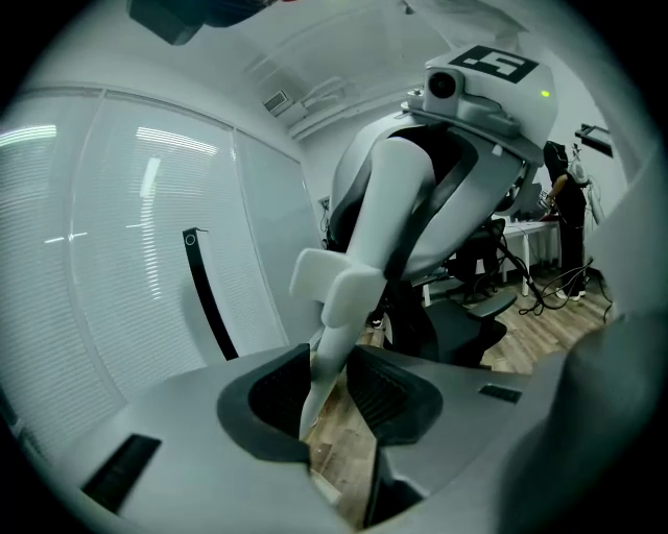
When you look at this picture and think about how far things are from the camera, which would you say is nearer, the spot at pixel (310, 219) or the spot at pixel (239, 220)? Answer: The spot at pixel (239, 220)
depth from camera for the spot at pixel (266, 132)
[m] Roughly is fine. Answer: About 1.5 meters
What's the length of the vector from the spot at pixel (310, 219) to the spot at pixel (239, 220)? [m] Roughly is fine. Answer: About 1.2 meters
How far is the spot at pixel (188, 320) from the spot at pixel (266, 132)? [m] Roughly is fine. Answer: About 2.2 meters
